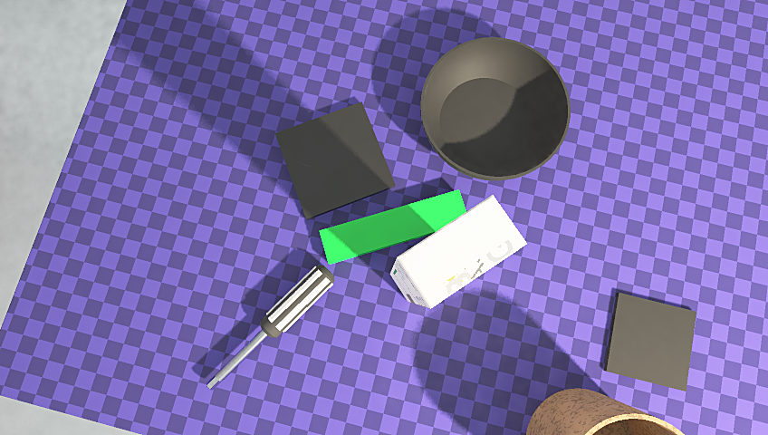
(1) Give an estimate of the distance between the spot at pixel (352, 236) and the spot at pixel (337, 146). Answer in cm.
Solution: 8.3 cm
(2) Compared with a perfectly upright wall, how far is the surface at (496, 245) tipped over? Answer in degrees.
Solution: 90°
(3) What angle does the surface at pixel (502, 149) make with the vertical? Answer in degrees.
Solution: 90°
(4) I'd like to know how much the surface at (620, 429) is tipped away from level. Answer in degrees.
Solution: 0°
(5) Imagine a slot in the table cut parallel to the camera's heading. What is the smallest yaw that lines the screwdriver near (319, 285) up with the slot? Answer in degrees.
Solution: 44°
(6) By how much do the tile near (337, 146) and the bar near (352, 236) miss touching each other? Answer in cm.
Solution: 1.5 cm
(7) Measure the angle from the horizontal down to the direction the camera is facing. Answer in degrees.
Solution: 81°
